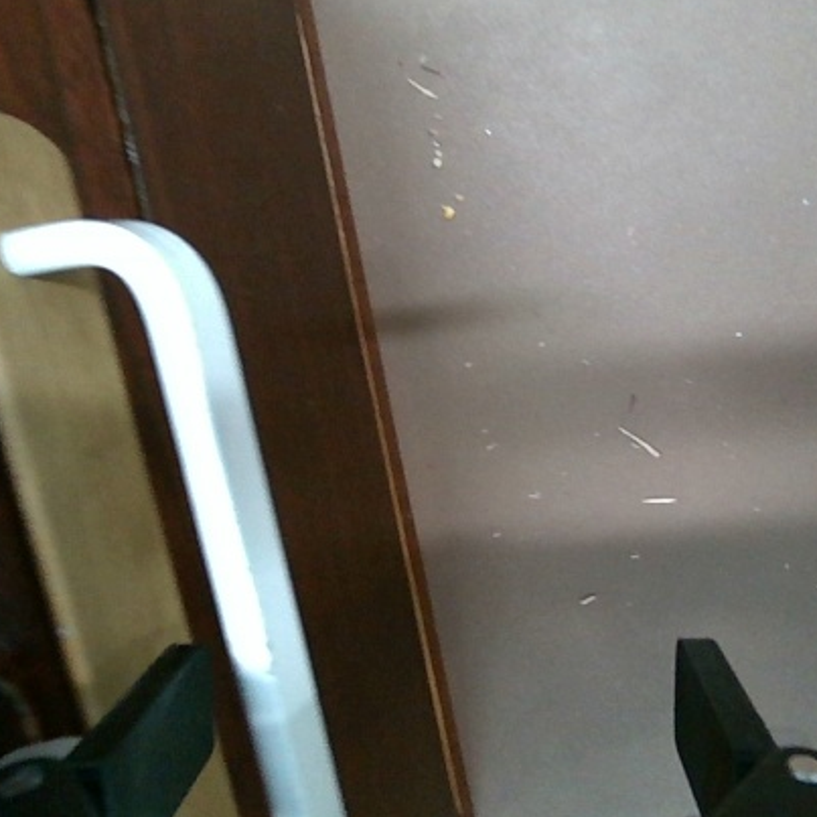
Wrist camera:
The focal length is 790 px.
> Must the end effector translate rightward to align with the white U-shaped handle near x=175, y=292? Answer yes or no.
no
